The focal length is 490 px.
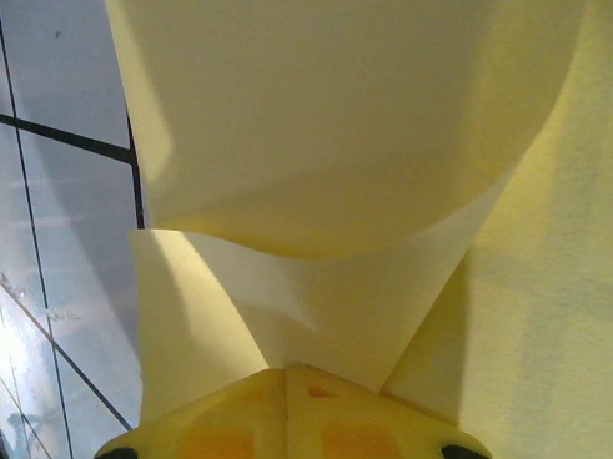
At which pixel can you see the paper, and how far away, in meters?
[350,72], 0.070 meters

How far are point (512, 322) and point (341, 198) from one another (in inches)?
1.16

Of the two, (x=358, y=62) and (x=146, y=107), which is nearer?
(x=358, y=62)

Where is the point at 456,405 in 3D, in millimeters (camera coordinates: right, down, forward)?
(21, 25, 71)

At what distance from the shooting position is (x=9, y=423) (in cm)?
37.1

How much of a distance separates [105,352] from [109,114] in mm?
89

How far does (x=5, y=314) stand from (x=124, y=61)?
24.1cm

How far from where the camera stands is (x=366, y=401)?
0.077 m

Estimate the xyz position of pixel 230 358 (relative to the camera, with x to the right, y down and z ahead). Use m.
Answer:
(-0.017, 0.028, 0.108)

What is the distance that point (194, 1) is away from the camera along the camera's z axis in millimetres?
90

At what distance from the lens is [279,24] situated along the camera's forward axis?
77 millimetres

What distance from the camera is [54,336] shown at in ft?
0.713

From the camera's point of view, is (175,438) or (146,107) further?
(146,107)

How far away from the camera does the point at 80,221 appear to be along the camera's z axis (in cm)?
16.0

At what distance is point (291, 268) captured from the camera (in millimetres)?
88

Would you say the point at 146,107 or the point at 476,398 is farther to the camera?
the point at 146,107

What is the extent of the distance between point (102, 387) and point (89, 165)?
8.9 centimetres

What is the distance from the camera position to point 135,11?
0.104 metres
